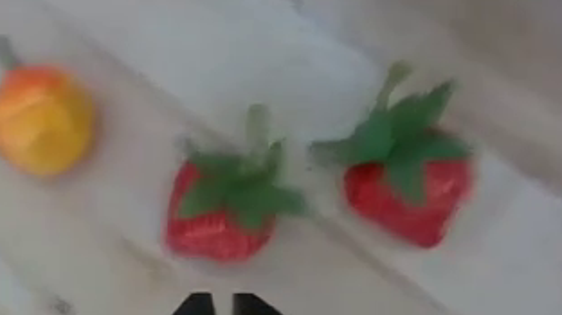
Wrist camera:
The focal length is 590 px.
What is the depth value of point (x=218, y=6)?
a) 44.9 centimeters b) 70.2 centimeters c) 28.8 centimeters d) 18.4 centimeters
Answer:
d)
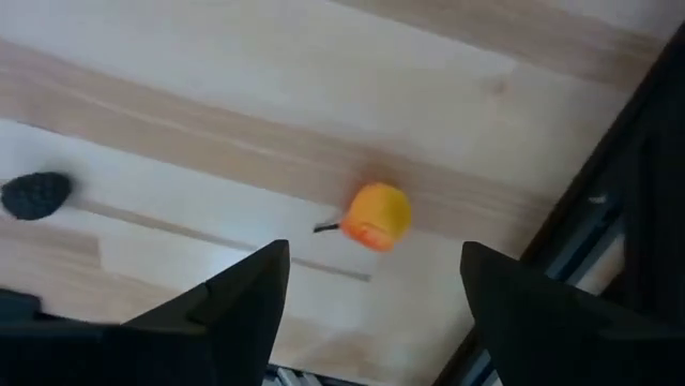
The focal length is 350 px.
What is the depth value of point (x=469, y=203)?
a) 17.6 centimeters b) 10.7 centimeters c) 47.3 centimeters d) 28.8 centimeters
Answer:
a)
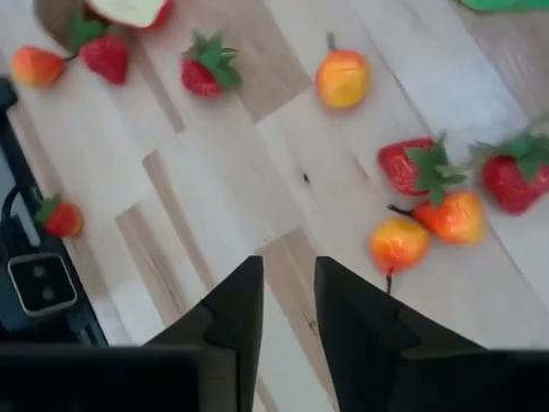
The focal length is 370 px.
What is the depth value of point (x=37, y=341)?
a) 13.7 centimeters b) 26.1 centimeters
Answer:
b)
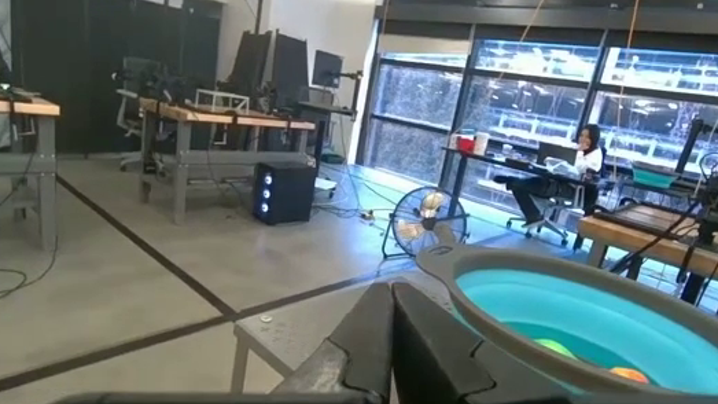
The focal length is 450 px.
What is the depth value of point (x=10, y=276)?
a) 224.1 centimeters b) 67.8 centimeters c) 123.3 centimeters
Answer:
a)
